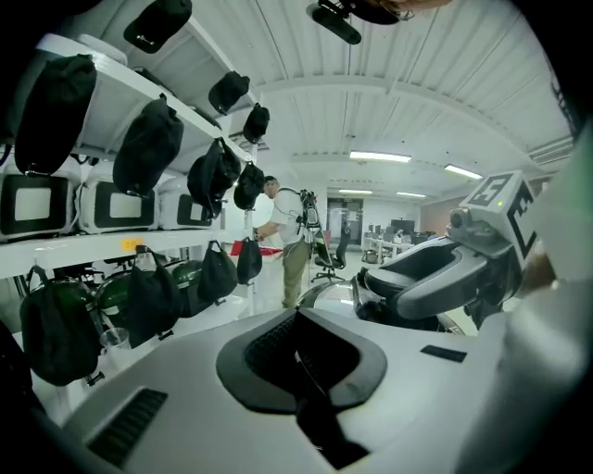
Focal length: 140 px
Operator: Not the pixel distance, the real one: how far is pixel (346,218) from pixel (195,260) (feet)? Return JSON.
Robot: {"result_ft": 14.0}
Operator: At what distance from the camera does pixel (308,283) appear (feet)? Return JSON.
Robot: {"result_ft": 8.4}
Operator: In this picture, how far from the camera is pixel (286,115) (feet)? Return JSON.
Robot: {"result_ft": 6.0}
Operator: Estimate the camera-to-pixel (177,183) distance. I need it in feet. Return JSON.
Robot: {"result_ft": 1.7}
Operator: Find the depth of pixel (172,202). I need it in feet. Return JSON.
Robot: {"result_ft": 1.6}
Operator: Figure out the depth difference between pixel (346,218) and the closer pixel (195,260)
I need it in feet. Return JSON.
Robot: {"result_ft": 11.8}
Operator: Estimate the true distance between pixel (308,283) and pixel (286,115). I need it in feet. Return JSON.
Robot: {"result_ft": 9.7}
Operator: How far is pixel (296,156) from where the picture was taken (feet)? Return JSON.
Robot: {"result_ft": 10.6}
